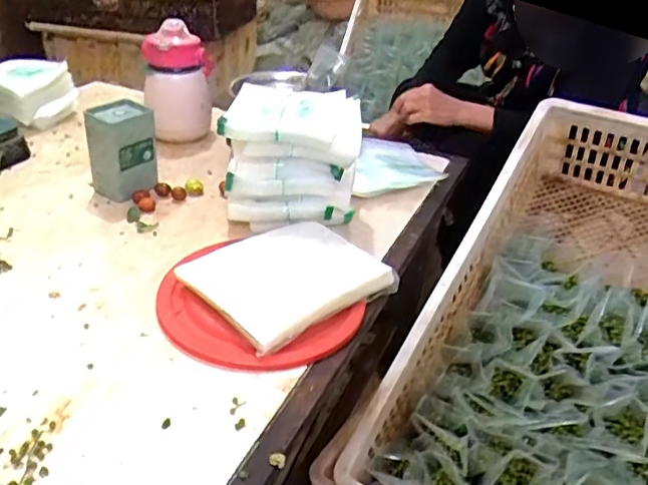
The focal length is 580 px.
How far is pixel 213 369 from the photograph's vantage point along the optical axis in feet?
1.851

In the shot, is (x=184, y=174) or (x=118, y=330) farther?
(x=184, y=174)

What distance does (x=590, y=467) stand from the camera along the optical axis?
612mm

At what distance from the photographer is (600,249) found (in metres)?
0.971

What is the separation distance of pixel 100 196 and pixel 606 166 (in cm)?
77.2

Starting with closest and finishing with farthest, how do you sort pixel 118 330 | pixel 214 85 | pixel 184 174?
pixel 118 330
pixel 184 174
pixel 214 85

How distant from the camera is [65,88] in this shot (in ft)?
3.503

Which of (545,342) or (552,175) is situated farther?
(552,175)

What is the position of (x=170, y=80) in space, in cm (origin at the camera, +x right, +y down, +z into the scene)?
(-26.5, -27.9, 100.3)

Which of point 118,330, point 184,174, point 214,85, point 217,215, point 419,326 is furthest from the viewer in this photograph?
point 214,85

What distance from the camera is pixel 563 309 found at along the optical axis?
0.743 m

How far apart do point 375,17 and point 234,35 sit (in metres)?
0.529

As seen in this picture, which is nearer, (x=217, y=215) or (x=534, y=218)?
(x=217, y=215)

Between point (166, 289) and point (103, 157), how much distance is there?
26.9 centimetres

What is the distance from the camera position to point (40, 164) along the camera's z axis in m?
0.950

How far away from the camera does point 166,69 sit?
3.239 feet

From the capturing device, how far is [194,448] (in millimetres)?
491

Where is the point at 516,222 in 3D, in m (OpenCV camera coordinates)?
(0.311, -0.032, 0.944)

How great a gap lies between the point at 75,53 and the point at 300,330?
5.469ft

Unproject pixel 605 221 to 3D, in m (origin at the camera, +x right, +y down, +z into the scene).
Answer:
(0.464, -0.034, 0.962)

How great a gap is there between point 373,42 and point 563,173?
4.230 ft

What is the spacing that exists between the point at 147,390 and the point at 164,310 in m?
0.112

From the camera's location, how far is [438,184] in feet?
3.005
